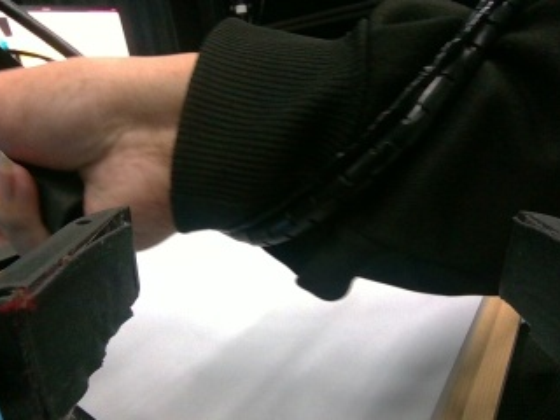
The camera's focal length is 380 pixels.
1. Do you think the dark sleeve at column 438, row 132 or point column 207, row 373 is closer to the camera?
dark sleeve at column 438, row 132
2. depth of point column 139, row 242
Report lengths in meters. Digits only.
0.147
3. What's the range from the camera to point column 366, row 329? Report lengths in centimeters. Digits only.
28.6
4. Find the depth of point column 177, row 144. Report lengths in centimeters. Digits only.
12.6
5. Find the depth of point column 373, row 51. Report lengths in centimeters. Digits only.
12.8
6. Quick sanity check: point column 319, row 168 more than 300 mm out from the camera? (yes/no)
no
